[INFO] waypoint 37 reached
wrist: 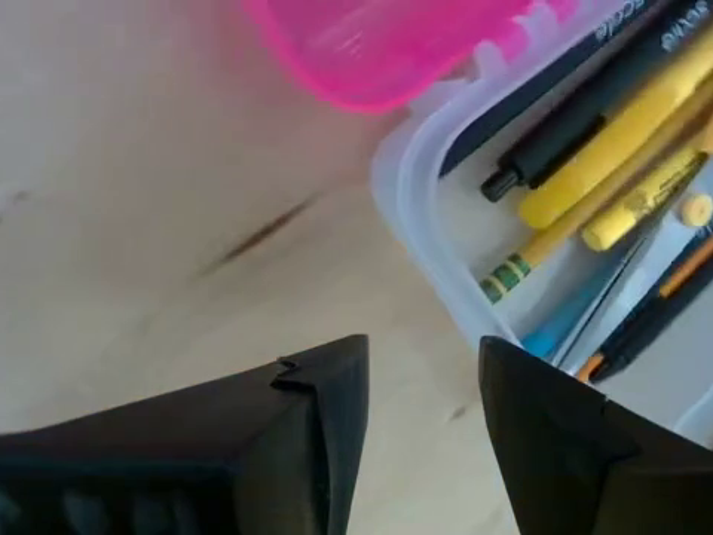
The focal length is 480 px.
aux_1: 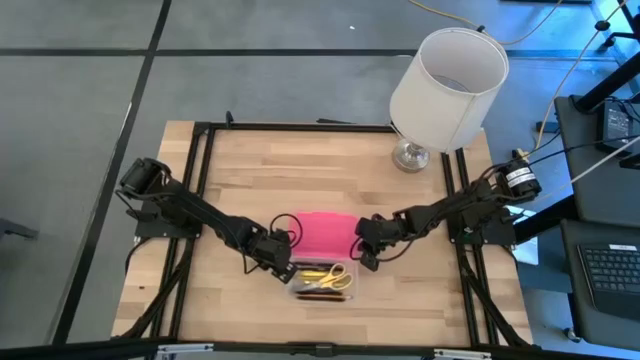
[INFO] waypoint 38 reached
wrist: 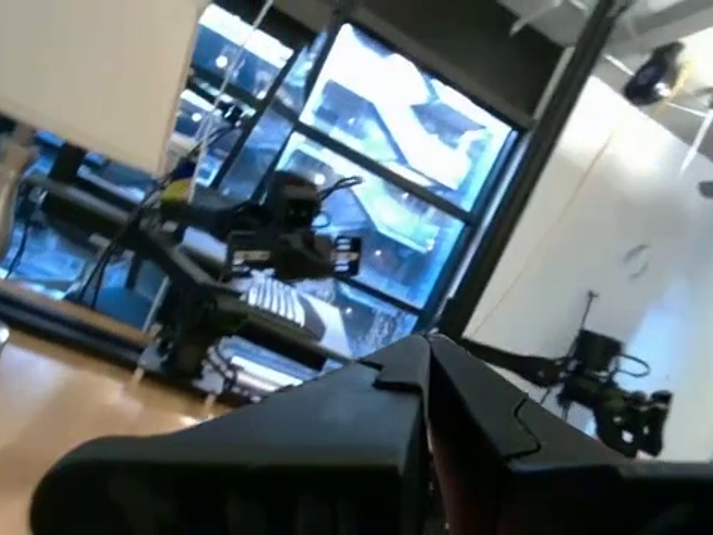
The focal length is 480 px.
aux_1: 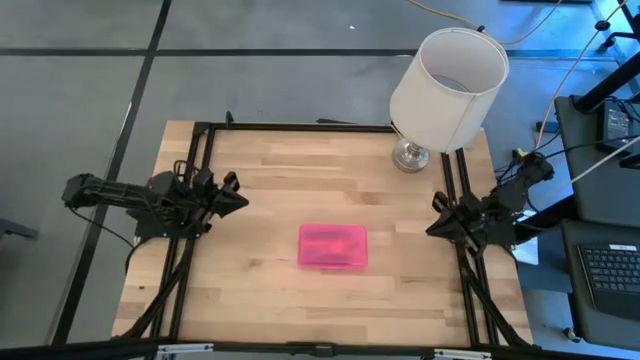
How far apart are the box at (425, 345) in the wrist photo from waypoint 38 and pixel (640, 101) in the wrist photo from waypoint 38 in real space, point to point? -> 353.2 centimetres
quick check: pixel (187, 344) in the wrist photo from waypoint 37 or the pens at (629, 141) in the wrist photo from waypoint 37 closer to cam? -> Pixel (187, 344) in the wrist photo from waypoint 37
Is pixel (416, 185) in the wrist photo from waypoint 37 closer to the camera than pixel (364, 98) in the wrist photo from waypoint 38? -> Yes
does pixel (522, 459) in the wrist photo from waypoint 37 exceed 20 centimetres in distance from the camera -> No
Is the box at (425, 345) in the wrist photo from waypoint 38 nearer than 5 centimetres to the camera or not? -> No
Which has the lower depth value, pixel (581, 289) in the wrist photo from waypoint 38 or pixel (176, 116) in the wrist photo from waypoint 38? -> Pixel (176, 116) in the wrist photo from waypoint 38
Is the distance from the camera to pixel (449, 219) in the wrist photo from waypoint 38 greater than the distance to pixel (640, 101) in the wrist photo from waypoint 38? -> Yes
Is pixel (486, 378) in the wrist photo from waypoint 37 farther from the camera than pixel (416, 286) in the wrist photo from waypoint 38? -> No
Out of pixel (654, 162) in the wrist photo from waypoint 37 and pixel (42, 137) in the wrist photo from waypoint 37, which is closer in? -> Pixel (42, 137) in the wrist photo from waypoint 37
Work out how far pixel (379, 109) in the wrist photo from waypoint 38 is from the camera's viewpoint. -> 346.6 centimetres
